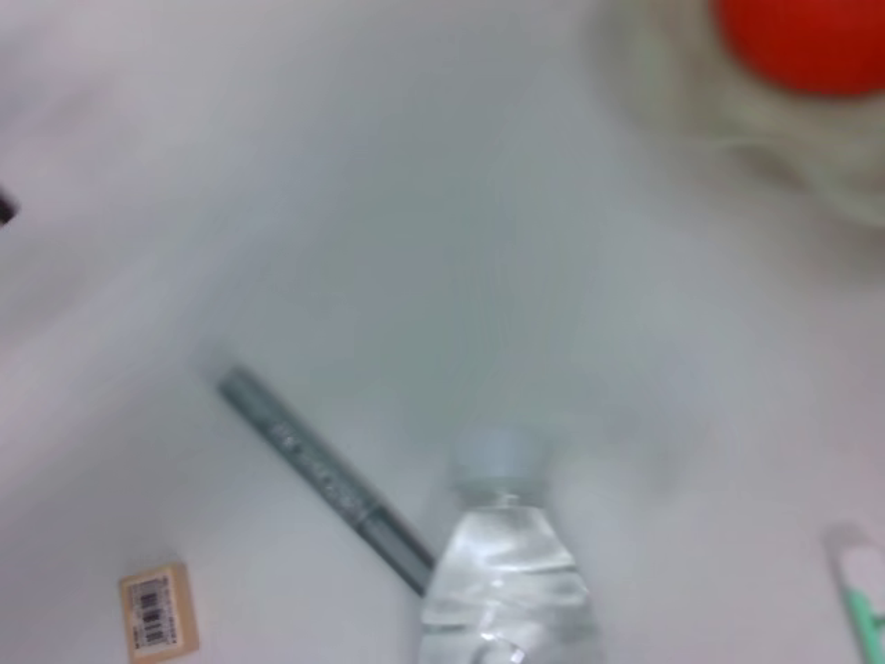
From one end to the other, the glue stick is roughly 11.5 cm.
The z-distance from the camera to the glue stick is 31.5 cm.
As the crow flies, the eraser located at [158, 607] to the glue stick located at [325, 477] is 7.5 cm.
The photo places the eraser at a depth of 30.6 cm.
The span of the glue stick from edge to edge is 1.5 cm.
